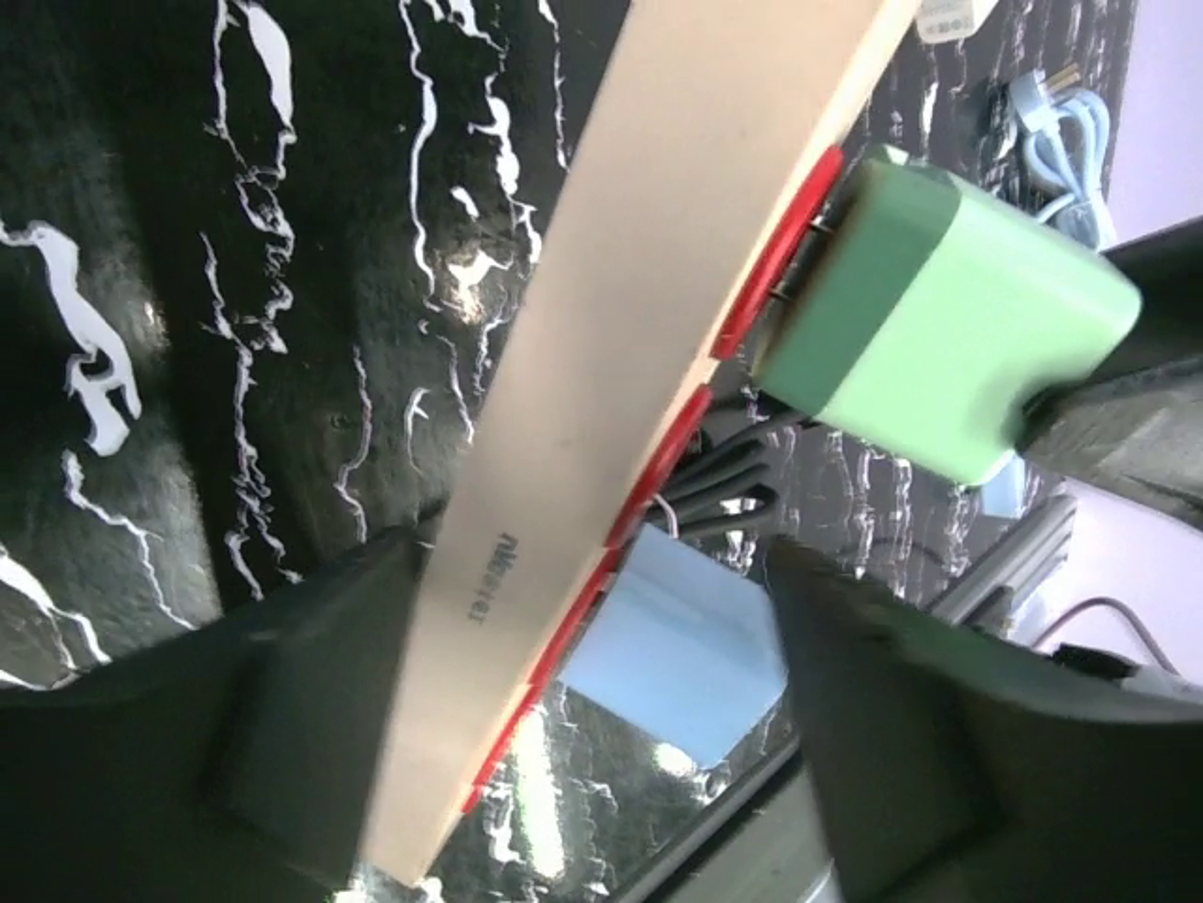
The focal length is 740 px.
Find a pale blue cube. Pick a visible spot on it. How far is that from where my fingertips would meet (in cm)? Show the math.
Where the fingertips would meet: at (594, 553), depth ≈ 14.9 cm
Pale blue cube: at (677, 642), depth ≈ 15.9 cm
Ahead = object depth − fingertip depth = 15.9 − 14.9 = 1.0 cm
Right of the fingertips ≈ 1.8 cm
Down from the fingertips ≈ 2.1 cm
Distance = √(ahead² + right² + down²) = √(1.0² + 1.8² + 2.1²) = 2.9 cm
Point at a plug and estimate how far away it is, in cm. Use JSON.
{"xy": [1034, 106], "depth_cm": 47.2}
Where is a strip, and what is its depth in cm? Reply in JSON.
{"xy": [621, 339], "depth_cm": 10.4}
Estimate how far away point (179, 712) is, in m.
0.069
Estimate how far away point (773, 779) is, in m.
0.459
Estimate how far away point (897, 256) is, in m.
0.104
